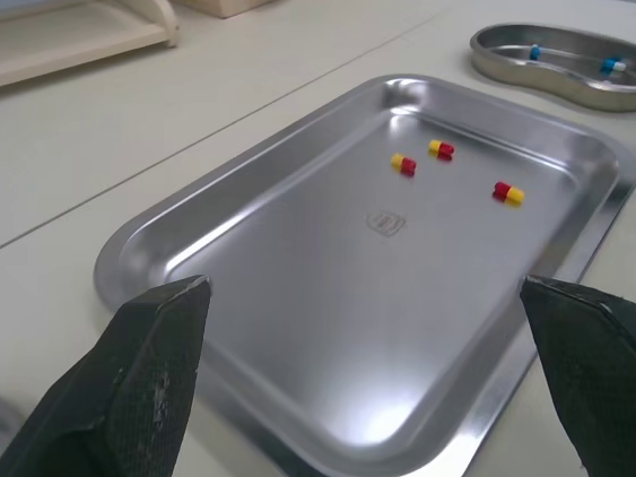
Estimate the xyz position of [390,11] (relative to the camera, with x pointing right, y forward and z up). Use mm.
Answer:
(92, 562, 286)

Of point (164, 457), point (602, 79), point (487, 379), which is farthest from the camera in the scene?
point (602, 79)

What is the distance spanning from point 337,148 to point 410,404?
0.204 metres

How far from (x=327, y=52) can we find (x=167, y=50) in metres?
0.171

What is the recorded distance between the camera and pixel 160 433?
0.229 ft

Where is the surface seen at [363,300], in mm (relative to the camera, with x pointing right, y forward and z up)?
(24, 234, -33)

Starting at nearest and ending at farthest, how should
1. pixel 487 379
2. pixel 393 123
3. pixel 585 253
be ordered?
pixel 487 379 < pixel 585 253 < pixel 393 123

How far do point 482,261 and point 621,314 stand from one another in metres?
0.186

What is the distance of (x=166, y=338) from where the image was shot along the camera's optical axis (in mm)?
74

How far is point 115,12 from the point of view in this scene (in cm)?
53.0

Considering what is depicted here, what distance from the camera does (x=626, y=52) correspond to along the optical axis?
418 mm

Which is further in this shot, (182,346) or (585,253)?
(585,253)

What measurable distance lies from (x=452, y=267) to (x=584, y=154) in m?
0.142

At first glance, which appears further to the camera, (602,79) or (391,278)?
(602,79)

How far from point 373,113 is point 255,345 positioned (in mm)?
227

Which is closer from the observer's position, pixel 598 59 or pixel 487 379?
pixel 487 379

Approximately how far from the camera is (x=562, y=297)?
8.4cm

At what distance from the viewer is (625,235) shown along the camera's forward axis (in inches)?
10.40

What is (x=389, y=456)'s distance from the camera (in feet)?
0.573

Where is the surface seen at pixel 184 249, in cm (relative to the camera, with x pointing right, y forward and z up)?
(-7.8, 26.2, -0.6)

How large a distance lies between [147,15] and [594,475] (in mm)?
563

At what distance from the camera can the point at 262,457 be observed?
0.510 ft

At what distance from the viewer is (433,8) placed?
568 mm
